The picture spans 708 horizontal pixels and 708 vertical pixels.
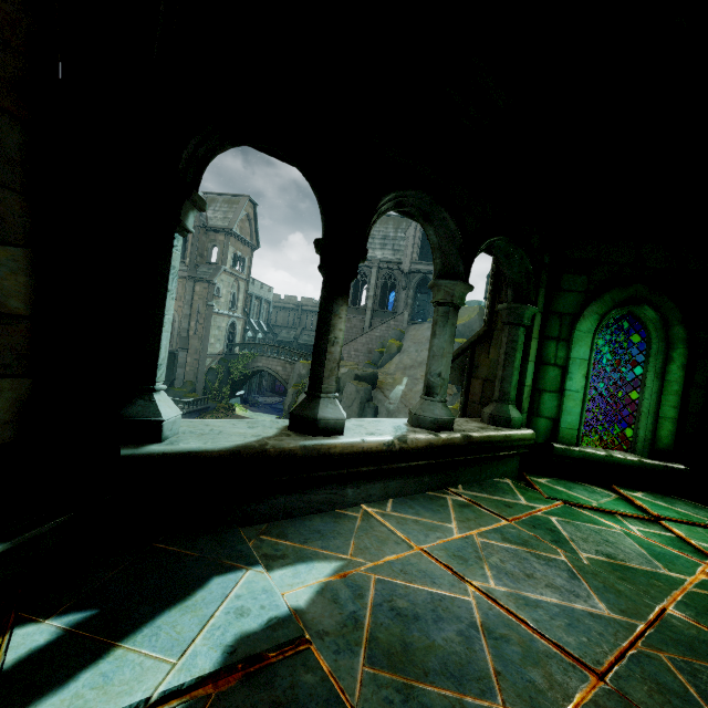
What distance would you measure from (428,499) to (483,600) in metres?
1.35

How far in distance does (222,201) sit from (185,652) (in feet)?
143

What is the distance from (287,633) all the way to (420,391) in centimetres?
2554

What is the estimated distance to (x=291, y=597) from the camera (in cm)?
185

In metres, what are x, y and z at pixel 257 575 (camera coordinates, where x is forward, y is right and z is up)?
(1.95, -0.53, -1.22)

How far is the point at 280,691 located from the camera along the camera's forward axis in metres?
1.36

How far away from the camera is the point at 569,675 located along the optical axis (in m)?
1.61

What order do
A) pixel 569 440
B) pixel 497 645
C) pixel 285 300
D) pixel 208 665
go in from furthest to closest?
pixel 285 300, pixel 569 440, pixel 497 645, pixel 208 665

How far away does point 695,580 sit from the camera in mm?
2629

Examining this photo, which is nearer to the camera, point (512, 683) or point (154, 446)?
point (512, 683)

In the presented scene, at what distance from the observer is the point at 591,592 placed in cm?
225

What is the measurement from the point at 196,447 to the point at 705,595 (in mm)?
3536

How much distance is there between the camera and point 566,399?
454 centimetres

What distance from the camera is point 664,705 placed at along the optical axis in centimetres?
153

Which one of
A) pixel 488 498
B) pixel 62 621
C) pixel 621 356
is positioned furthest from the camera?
pixel 621 356

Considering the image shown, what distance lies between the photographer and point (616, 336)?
1159cm

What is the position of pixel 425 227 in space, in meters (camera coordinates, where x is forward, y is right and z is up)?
(3.47, 0.70, 1.24)

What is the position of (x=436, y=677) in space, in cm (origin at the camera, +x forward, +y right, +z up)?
(151, 35, -138)

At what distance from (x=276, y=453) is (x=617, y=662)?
211 cm

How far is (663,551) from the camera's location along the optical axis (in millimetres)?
3016

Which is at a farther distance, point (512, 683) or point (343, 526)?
point (343, 526)

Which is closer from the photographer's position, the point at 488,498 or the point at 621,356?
the point at 488,498

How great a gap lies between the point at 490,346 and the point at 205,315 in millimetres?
35256
